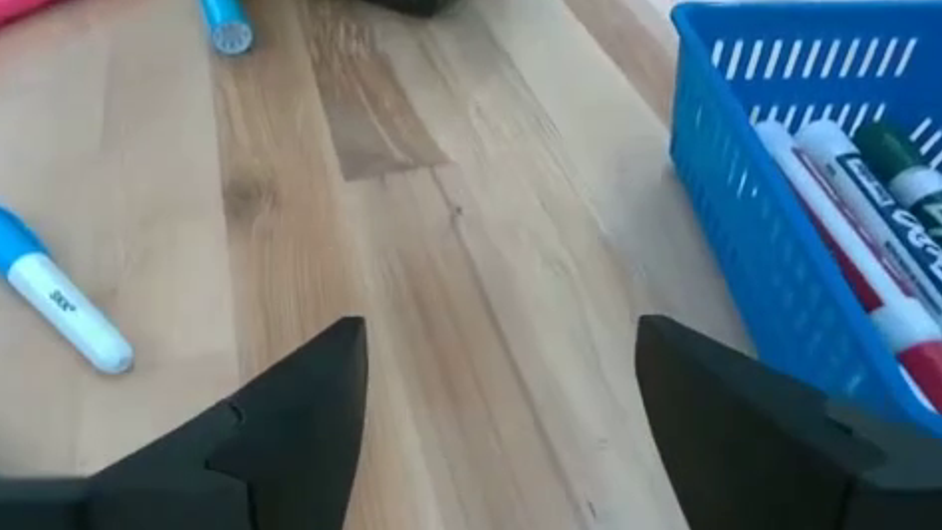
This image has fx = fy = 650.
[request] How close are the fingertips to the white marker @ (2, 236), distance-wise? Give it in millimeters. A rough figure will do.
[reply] approx. 174 millimetres
